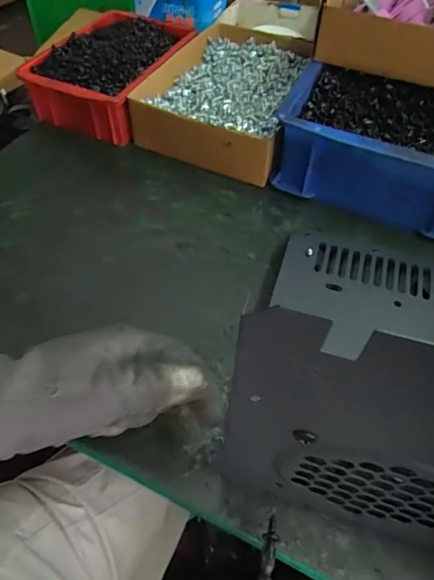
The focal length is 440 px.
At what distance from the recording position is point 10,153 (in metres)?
0.49

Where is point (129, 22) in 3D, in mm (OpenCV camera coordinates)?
(-109, -335, 553)

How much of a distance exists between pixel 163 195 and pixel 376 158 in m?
0.20

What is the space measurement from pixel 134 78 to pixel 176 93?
0.194 ft

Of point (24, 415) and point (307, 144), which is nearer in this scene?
point (24, 415)

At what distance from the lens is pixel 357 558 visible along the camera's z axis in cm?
26.1

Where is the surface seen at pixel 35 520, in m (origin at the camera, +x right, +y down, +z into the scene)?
(-0.159, 0.202, 0.387)

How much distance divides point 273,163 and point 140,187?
13.9 cm

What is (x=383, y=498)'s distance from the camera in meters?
0.21

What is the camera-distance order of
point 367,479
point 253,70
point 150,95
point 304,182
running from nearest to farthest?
point 367,479, point 304,182, point 150,95, point 253,70

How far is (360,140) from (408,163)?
0.04 metres

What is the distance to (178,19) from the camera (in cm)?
56.3

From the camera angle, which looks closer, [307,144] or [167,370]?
[167,370]

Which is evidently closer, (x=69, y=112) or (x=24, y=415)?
(x=24, y=415)

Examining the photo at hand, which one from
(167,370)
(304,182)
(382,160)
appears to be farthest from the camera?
(304,182)

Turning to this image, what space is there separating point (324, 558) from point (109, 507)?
227mm

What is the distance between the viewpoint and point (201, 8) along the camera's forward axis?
56.3cm

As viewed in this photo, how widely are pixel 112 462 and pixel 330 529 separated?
14.3cm

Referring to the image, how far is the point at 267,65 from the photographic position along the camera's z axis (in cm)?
55.8

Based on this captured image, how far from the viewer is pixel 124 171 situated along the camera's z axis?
0.47m

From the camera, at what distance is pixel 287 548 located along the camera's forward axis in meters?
0.26

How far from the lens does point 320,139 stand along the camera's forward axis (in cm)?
39.3

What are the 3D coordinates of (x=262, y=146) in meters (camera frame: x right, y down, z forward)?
(0.044, -0.139, 0.428)
